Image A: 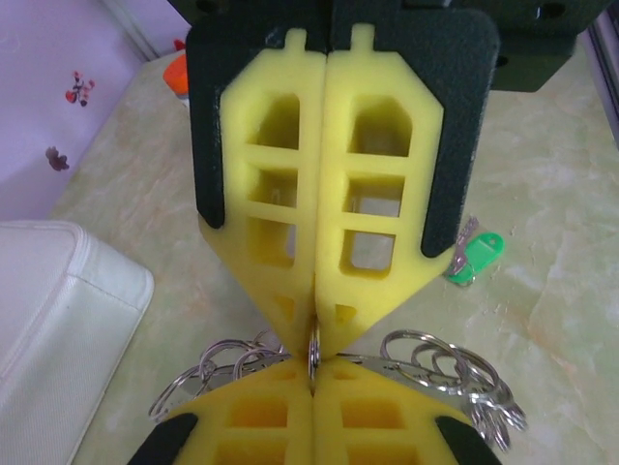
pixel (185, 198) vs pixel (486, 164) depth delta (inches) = 5.7
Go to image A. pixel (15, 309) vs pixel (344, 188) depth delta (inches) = 9.5
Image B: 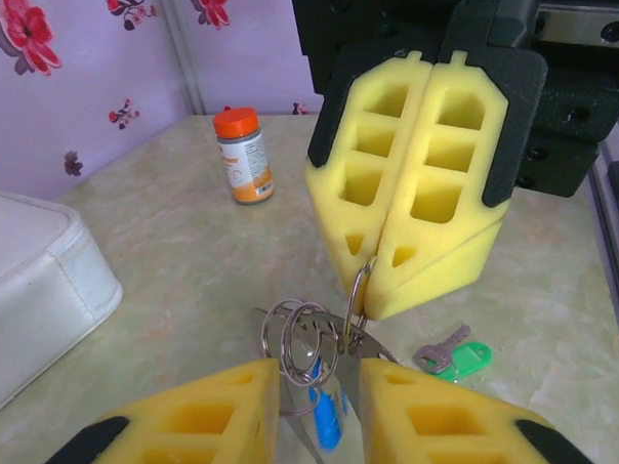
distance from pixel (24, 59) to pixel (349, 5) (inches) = 25.6
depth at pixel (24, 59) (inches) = 22.8
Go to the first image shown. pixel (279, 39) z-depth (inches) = 2.5
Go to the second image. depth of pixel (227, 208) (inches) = 20.1
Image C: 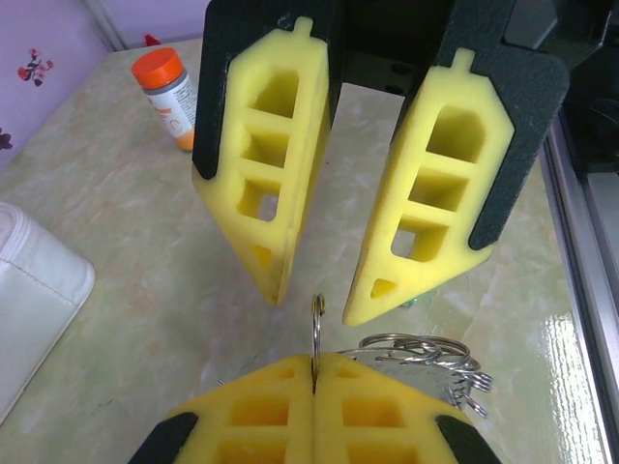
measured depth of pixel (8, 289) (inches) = 11.6
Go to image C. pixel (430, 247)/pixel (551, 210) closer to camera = pixel (430, 247)
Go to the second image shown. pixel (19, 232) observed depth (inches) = 13.5
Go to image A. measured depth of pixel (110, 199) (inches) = 20.8
